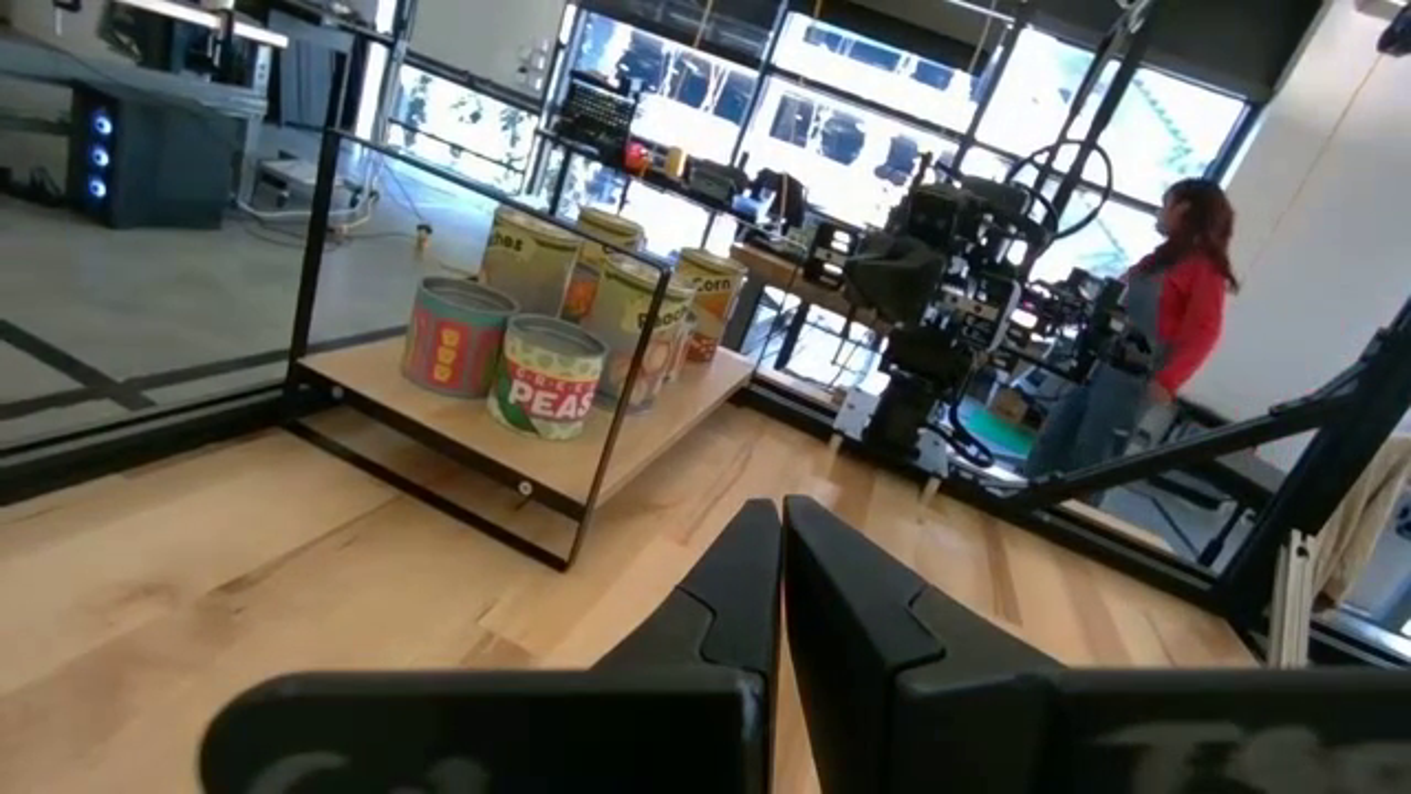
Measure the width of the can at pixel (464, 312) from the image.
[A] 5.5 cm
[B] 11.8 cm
[A] 5.5 cm

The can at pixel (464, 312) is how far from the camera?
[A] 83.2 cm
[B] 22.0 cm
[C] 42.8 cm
[C] 42.8 cm

